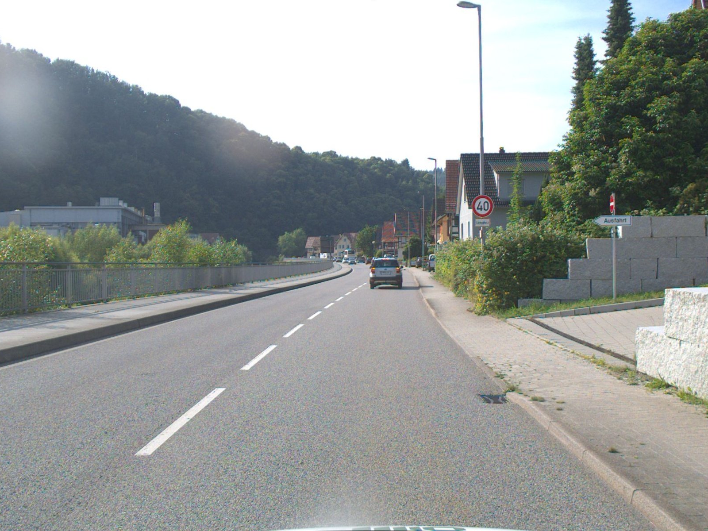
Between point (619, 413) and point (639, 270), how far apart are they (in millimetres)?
12173

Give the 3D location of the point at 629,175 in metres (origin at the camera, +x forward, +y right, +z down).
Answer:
(20.07, 7.80, -2.44)

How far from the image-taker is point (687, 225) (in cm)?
1767

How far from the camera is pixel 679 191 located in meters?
19.0

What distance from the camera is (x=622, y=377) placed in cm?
867

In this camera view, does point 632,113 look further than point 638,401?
Yes

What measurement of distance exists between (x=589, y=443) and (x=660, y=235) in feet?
44.3

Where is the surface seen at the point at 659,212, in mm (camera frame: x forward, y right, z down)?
(18273, 7902, -1309)

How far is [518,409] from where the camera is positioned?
7.57 m

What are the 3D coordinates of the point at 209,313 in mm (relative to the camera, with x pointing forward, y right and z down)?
(21534, -4322, 1357)

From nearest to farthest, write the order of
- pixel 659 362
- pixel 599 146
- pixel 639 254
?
1. pixel 659 362
2. pixel 639 254
3. pixel 599 146

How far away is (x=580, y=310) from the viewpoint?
655 inches

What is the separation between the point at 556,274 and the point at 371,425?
13.1 m

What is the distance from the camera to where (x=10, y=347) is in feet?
36.6

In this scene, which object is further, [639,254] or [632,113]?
[632,113]

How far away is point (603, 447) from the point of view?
5.65 meters

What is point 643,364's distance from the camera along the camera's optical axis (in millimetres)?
8643

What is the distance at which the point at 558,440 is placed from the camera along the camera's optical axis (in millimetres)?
6168

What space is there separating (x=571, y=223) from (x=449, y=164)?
190ft

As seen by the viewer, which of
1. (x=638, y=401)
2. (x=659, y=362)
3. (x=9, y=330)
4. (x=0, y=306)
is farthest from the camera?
(x=0, y=306)

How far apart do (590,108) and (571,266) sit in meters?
6.17

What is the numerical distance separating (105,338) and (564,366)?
9.16 m
